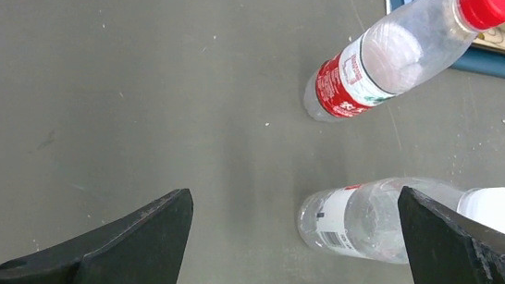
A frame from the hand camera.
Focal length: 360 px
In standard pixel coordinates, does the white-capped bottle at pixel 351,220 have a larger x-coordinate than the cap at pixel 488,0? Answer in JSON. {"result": "no"}
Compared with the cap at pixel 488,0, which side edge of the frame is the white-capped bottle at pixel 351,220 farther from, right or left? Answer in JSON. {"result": "right"}
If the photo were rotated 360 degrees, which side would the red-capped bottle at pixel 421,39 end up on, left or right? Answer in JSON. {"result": "right"}
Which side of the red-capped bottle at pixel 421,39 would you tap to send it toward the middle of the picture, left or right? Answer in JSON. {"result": "right"}
